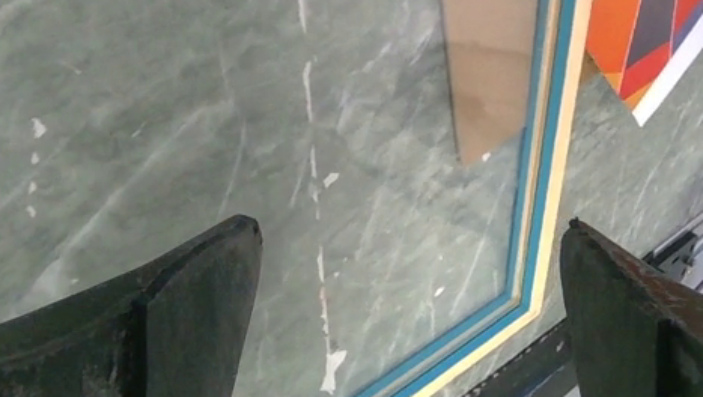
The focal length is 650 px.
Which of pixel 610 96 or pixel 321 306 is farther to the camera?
pixel 610 96

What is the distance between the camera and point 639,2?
14.96 inches

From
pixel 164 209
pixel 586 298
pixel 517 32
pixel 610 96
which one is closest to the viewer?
pixel 586 298

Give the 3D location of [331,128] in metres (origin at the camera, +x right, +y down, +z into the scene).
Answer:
(-0.008, -0.032, 0.297)

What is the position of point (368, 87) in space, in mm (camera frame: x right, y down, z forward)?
(8, -51, 297)

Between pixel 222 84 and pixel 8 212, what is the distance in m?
0.083

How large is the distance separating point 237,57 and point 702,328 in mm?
204

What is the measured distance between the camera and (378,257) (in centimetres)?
36.4

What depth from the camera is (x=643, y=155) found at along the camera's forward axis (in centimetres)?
51.9

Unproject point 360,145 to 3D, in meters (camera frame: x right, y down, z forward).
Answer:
(0.005, -0.026, 0.312)

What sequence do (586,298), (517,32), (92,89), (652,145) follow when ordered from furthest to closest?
1. (652,145)
2. (517,32)
3. (92,89)
4. (586,298)

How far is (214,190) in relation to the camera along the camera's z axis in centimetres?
27.5

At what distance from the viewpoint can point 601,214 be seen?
0.518 m

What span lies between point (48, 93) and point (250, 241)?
0.111 meters

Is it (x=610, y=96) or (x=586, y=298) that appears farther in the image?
(x=610, y=96)

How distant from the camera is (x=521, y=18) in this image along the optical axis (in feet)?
1.088

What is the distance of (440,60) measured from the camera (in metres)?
0.317

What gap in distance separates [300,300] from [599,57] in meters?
0.227

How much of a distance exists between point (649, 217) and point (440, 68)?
1.209 ft

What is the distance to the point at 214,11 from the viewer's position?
236 millimetres

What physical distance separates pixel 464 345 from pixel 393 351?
5.8 centimetres

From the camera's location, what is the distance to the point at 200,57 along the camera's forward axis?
242 millimetres
